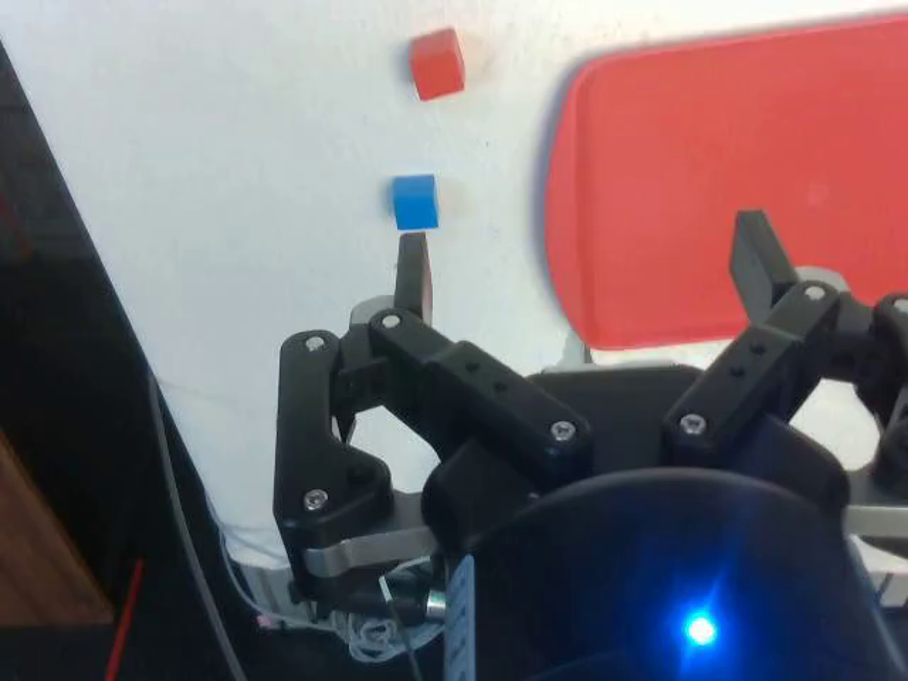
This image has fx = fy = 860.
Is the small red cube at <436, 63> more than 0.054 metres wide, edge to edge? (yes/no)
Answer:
No
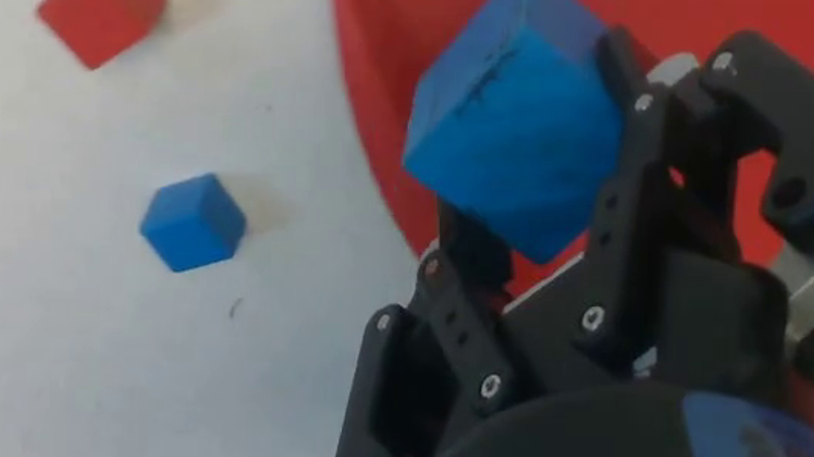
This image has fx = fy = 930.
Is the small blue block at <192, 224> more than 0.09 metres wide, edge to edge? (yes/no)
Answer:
No
